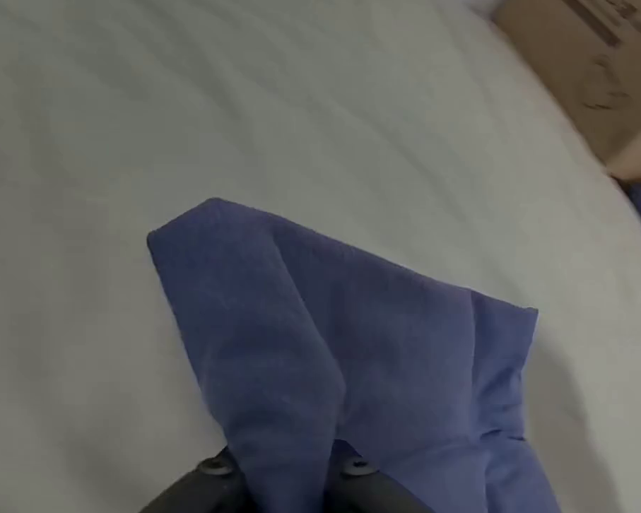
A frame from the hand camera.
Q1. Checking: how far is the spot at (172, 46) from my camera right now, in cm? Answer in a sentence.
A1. Measured from the camera, the spot at (172, 46) is 29.0 cm away.

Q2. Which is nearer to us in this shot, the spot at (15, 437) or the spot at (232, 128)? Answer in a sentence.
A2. Out of the spot at (15, 437) and the spot at (232, 128), closest to the camera is the spot at (15, 437).

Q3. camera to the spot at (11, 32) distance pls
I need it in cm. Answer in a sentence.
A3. From the lens, the spot at (11, 32) is about 22.6 cm away.

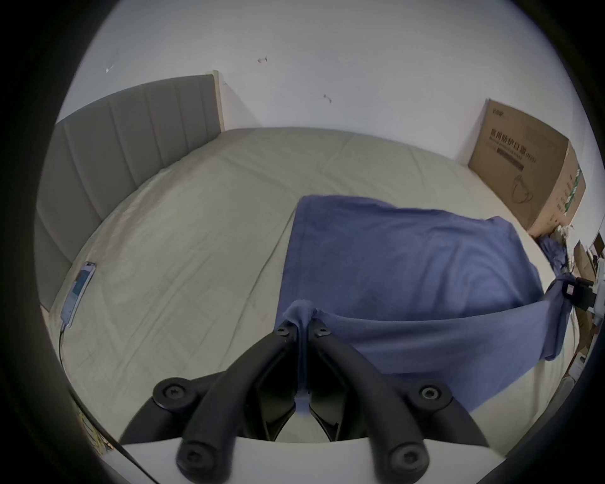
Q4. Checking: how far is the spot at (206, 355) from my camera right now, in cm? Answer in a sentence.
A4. Measured from the camera, the spot at (206, 355) is 14.0 cm away.

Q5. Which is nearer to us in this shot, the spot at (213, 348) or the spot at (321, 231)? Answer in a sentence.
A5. Out of the spot at (213, 348) and the spot at (321, 231), closest to the camera is the spot at (213, 348).

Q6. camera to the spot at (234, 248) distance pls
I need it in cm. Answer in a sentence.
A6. From the lens, the spot at (234, 248) is about 23.9 cm away.

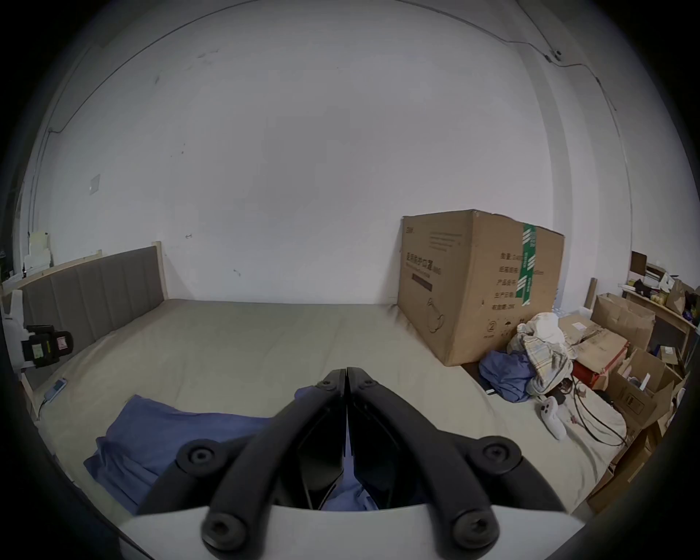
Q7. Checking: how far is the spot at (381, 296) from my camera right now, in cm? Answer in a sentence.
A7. Measured from the camera, the spot at (381, 296) is 118.5 cm away.

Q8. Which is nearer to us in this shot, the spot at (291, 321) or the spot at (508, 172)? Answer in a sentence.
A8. Out of the spot at (291, 321) and the spot at (508, 172), closest to the camera is the spot at (291, 321).

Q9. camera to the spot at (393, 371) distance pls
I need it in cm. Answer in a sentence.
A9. From the lens, the spot at (393, 371) is about 58.5 cm away.

